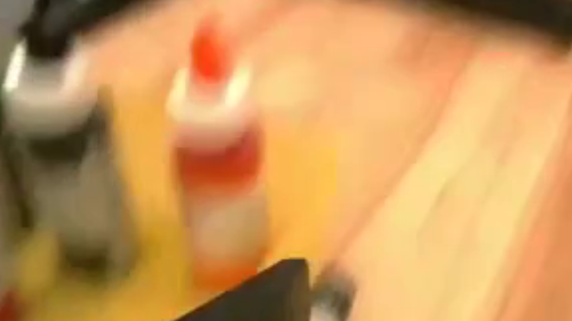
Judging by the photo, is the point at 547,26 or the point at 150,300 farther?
the point at 547,26

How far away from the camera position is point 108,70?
44.7cm

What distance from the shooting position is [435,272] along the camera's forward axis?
296 millimetres

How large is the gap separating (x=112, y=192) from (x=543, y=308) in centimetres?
19.0

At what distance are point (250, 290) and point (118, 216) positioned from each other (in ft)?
0.66

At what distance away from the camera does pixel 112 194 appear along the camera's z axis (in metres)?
0.28

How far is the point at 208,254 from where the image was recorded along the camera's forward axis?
268 mm

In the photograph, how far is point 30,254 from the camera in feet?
1.04

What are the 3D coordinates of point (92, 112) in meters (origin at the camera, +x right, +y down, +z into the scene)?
(-0.068, -0.017, 0.255)

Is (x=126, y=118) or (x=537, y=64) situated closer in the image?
(x=126, y=118)

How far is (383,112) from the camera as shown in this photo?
403mm

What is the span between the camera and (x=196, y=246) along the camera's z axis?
268 millimetres

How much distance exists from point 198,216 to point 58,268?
0.282ft

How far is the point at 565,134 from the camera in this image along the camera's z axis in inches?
15.00

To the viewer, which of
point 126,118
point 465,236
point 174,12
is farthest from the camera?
point 174,12

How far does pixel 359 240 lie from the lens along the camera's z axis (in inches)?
12.37

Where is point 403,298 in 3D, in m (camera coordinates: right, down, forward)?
(0.053, 0.062, 0.285)

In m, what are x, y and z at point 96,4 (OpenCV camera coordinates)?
(-0.128, -0.109, 0.491)

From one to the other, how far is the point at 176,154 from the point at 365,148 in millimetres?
153

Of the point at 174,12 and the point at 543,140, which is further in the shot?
the point at 174,12

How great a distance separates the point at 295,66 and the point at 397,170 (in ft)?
0.42

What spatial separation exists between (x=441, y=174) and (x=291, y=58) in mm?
154

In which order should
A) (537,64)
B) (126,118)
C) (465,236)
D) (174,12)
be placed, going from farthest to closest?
1. (174,12)
2. (537,64)
3. (126,118)
4. (465,236)
